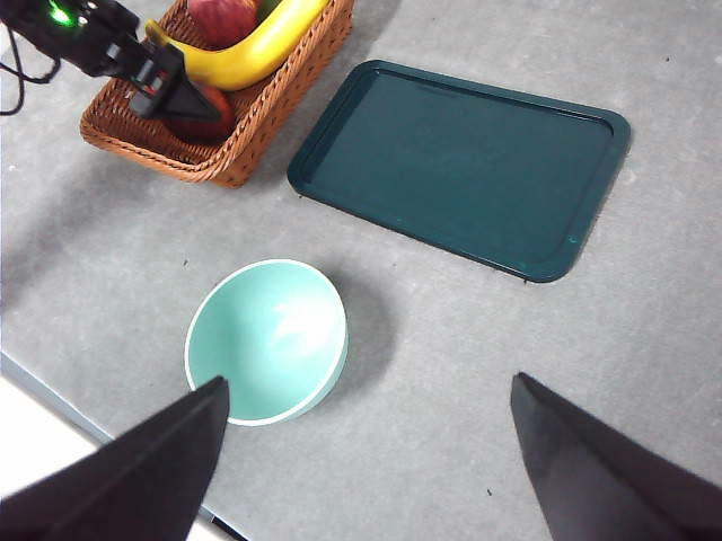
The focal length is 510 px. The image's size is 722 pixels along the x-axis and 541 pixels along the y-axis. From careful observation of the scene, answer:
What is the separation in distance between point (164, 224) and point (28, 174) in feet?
0.708

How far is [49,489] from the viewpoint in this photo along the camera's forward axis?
0.247ft

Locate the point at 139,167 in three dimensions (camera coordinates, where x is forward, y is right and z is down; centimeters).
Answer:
(54.2, -24.5, -10.8)

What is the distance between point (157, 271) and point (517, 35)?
0.407 m

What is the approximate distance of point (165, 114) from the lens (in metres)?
0.470

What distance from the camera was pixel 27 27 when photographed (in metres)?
0.372

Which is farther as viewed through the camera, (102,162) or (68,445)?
(102,162)

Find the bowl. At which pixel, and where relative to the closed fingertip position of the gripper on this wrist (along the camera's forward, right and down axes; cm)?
[267, 337], offset (28.6, -8.3, 2.6)

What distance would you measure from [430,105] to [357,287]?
0.191 metres

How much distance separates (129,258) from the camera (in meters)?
0.490

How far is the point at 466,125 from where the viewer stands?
0.454m

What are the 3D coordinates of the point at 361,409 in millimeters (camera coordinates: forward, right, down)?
(372, -6, 103)

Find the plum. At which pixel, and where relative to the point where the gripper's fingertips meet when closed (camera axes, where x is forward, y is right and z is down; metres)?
(207, 127), offset (0.370, -0.159, -0.166)

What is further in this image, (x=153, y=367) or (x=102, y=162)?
(x=102, y=162)

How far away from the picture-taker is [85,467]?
3.22 inches

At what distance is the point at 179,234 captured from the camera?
487mm

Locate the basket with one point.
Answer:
[216, 151]

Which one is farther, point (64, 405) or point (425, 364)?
point (64, 405)

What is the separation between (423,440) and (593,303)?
0.154 metres

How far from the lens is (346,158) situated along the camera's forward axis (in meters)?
0.473

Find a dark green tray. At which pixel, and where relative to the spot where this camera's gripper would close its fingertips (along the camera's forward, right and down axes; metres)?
(463, 163), offset (0.315, 0.079, -0.120)
